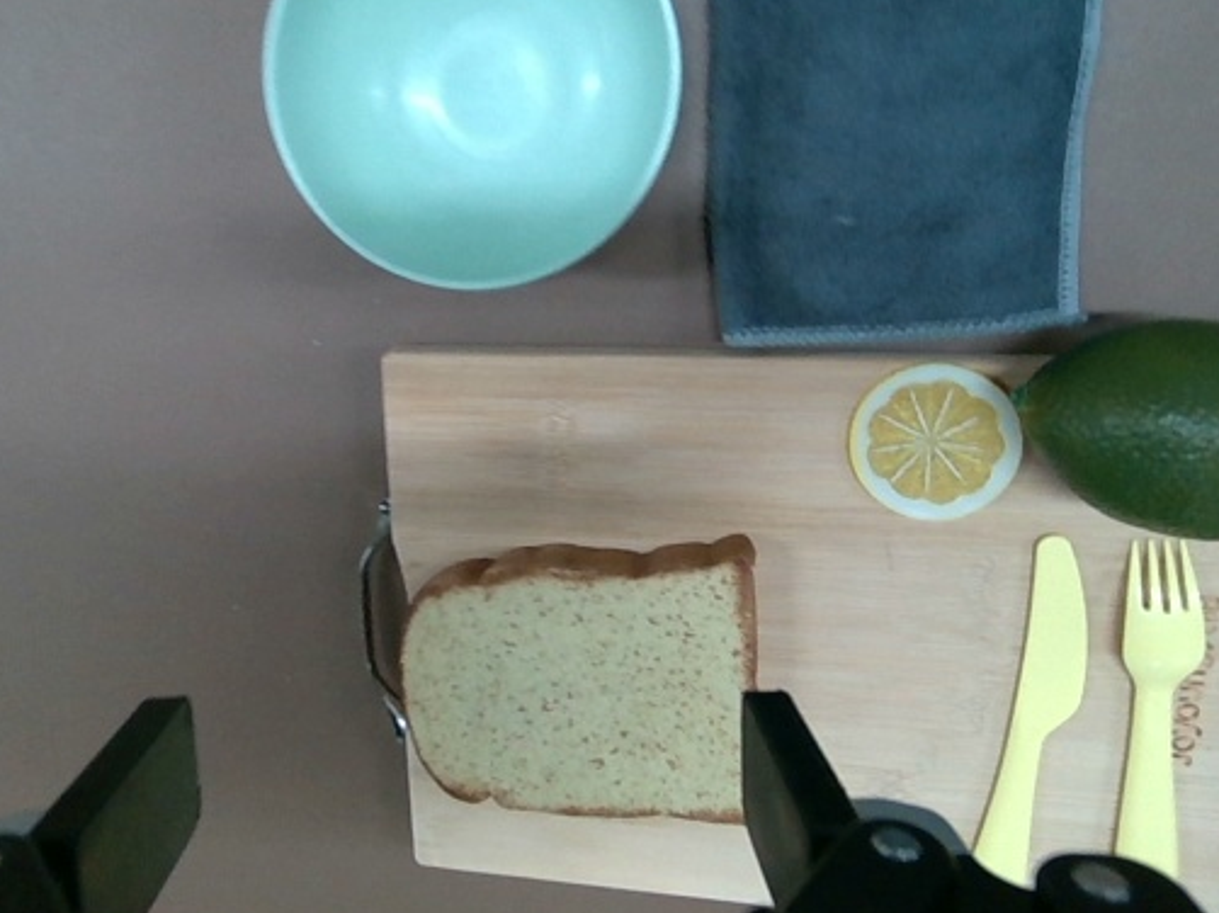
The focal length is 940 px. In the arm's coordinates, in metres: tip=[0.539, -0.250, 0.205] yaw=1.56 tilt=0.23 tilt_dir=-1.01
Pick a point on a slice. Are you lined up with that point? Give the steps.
Slice: pixel (579, 676)
Where the gripper would land: (600, 398)
Gap right in the picture ≈ -0.007 m
Gap up in the picture ≈ -0.109 m
Picture right, in the arm's axes = (cos(yaw), sin(yaw)) = (cos(1.56), sin(1.56)) = (0.011, 1.000)
Picture up, in the arm's axes = (-sin(yaw), cos(yaw)) = (-1.000, 0.011)
Move = gap right * picture right + gap up * picture up = -0.007 * (0.011, 1.000) + (-0.109) * (-1.000, 0.011) = (0.109, -0.008) m
Goal = tip + move = (0.539, -0.250) + (0.109, -0.008) = (0.648, -0.258) m
Length of the move = sqrt(0.109^2 + (-0.008)^2) = 0.109 m
Lined up (within 0.02 m)? 0.109 >= 0.02, so no
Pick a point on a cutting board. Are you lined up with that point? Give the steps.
Cutting board: pixel (892, 615)
Where the gripper would land: (600, 398)
Gap right in the picture ≈ 0.112 m
Gap up in the picture ≈ -0.082 m
Picture right, in the arm's axes = (cos(yaw), sin(yaw)) = (cos(1.56), sin(1.56)) = (0.011, 1.000)
Picture up, in the arm's axes = (-sin(yaw), cos(yaw)) = (-1.000, 0.011)
Move = gap right * picture right + gap up * picture up = 0.112 * (0.011, 1.000) + (-0.082) * (-1.000, 0.011) = (0.083, 0.111) m
Goal = tip + move = (0.539, -0.250) + (0.083, 0.111) = (0.622, -0.139) m
Length of the move = sqrt(0.083^2 + 0.111^2) = 0.139 m
Lined up (within 0.02 m)? 0.139 >= 0.02, so no
